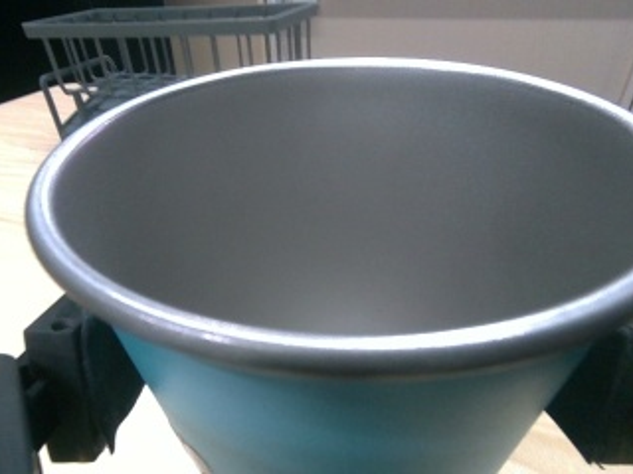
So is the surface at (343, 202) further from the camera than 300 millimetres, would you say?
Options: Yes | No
No

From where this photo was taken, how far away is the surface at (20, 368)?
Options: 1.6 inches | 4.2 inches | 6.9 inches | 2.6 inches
2.6 inches

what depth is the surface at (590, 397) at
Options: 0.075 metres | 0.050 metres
0.075 metres

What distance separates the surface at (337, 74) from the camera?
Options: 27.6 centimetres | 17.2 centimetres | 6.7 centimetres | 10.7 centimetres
10.7 centimetres

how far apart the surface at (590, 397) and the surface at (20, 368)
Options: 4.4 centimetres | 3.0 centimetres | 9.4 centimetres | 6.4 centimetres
9.4 centimetres

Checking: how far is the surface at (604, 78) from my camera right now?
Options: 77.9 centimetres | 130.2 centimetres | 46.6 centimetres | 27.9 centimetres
130.2 centimetres

